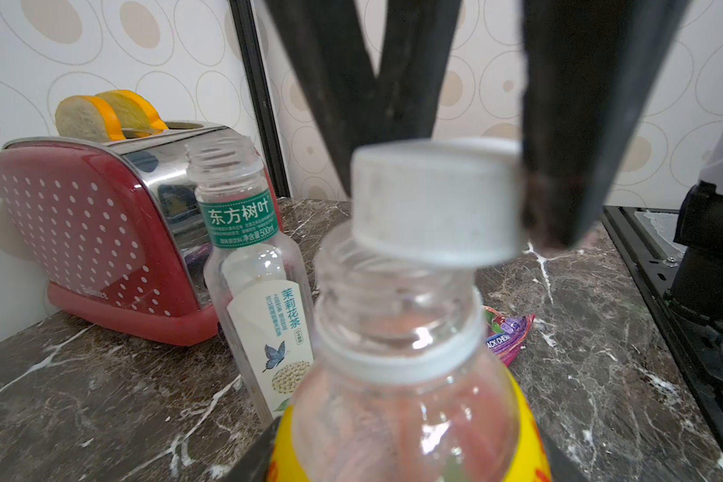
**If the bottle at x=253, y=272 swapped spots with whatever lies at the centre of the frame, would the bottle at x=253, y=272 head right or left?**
Right

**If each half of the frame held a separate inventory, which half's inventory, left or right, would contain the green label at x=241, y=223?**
Left

